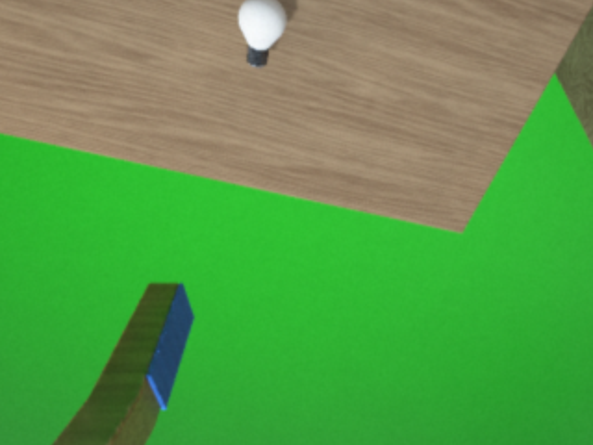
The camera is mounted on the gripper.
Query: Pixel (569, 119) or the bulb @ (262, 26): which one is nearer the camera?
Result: The bulb @ (262, 26)
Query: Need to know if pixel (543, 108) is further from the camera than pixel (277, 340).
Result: No
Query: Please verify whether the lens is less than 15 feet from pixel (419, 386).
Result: Yes
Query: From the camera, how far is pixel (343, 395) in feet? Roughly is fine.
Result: 8 feet
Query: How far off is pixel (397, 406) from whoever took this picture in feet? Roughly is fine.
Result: 8 feet
